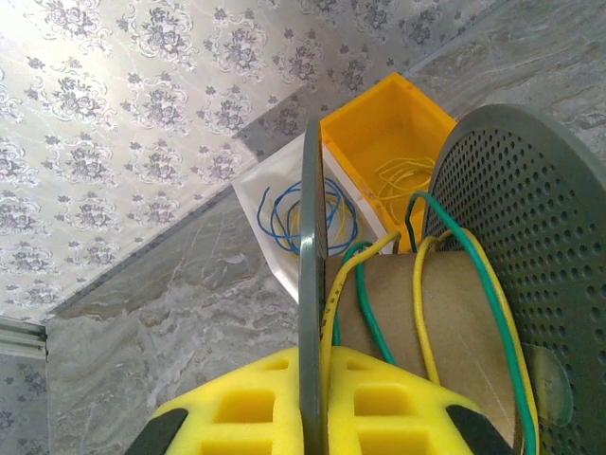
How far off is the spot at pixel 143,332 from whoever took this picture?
0.514 m
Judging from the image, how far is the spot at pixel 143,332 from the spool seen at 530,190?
0.523 m
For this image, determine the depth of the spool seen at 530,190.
0.113 m
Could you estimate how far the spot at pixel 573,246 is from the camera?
0.098 m
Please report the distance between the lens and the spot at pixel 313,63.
0.487 m
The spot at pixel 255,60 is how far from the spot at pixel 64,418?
0.537 m
